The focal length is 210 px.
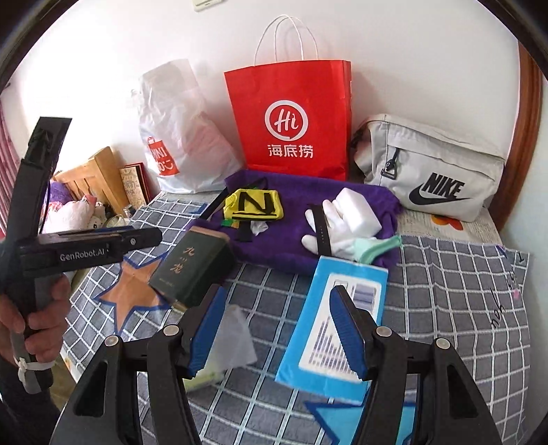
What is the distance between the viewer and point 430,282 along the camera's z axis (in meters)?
0.25

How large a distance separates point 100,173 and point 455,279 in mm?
1204

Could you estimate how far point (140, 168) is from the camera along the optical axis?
757mm

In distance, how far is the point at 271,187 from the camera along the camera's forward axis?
47.2 cm

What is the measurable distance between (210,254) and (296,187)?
0.802ft

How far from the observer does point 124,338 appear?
245mm

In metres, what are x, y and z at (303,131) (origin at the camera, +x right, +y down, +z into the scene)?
(0.055, -0.175, 0.381)

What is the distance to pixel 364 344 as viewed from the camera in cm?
6.3

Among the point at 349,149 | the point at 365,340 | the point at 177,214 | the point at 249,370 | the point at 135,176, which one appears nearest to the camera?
the point at 365,340

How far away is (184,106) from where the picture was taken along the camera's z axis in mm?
352

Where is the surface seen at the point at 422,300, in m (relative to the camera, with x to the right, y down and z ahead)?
(0.213, 0.109, 0.237)

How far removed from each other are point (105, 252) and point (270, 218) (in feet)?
0.95

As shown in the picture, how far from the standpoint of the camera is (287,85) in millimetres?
328

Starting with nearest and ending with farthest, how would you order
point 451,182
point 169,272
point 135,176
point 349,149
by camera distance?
point 169,272, point 451,182, point 349,149, point 135,176

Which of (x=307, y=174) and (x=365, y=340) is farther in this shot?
(x=307, y=174)

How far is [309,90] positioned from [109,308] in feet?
1.77

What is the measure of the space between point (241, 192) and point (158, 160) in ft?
0.75

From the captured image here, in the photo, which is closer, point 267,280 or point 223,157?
point 267,280

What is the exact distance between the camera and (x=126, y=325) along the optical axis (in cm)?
26.2

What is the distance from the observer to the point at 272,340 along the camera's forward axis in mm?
241

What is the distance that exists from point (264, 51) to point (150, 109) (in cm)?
28.5

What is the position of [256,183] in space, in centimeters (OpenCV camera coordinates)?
(-3.6, -8.2, 44.4)

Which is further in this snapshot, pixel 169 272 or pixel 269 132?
pixel 269 132
